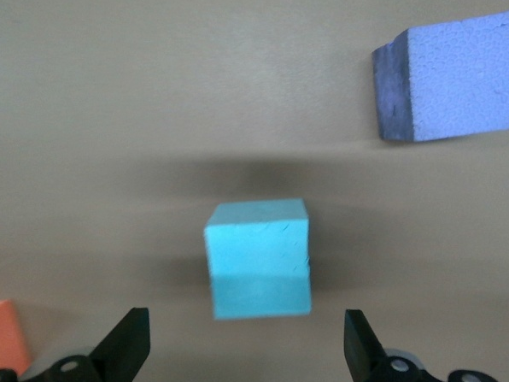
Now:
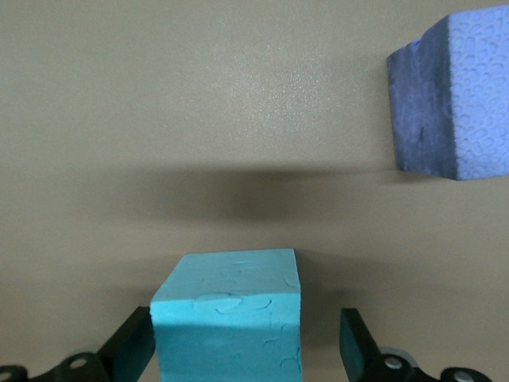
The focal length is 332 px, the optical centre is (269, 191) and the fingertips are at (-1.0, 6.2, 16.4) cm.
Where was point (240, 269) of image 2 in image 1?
[263, 210]
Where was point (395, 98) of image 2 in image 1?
[378, 84]
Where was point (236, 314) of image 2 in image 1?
[264, 234]
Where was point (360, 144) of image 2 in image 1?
[352, 119]
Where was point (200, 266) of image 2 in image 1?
[234, 208]
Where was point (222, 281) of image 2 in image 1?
[252, 215]
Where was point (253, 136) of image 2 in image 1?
[271, 113]
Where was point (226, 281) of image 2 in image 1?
[255, 215]
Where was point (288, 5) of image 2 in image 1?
[297, 13]
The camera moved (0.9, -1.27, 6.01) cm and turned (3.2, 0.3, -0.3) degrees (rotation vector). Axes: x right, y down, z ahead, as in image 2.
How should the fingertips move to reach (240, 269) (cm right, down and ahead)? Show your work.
Same point in image 1: (263, 210)
Lens distortion: small
Corrected for the turn = (263, 210) rotated by (-3.2, -0.3, 0.3) degrees = (261, 229)
Disparity in y = 229 - 269 = -40 px
Pixels from centre = 229 - 191 = 38 px
Depth = (focal length * move down - pixels from centre * move ahead) / disparity = (332 * (-1.27) - 38 * 6.01) / (-40) = (-421.64 - 228.38) / (-40) = -650.02 / (-40) = 16.3 cm
Right of the camera = (x - centre x) * depth / focal length = (240 - 269) * 16.3 / 332 = -1.4 cm
Down from the camera = (y - centre y) * depth / focal length = (269 - 191) * 16.3 / 332 = 3.8 cm
From the fingertips = (right, down, depth) - fingertips = (-1.4, 3.8, 16.3) - (-1.0, 6.2, 16.4) = (-0.4, -2.4, -0.1) cm
Between the fingers? no
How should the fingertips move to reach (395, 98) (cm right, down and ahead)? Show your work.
Same point in image 1: (378, 84)
Lens distortion: small
Corrected for the turn = (378, 84) rotated by (-3.2, -0.3, 0.3) degrees = (375, 105)
Disparity in x = 375 - 395 = -20 px
Pixels from centre = 375 - 269 = 106 px
Depth = (focal length * move right - pixels from centre * move ahead) / disparity = (332 * 0.9 - 106 * 6.01) / (-20) = (298.8 - 637.06) / (-20) = -338.26 / (-20) = 16.9 cm
Right of the camera = (x - centre x) * depth / focal length = (395 - 269) * 16.9 / 332 = 6.4 cm
Down from the camera = (y - centre y) * depth / focal length = (98 - 191) * 16.9 / 332 = -4.7 cm
From the fingertips = (right, down, depth) - fingertips = (6.4, -4.7, 16.9) - (-1.0, 6.2, 16.4) = (7.4, -10.9, 0.5) cm
Between the fingers? no
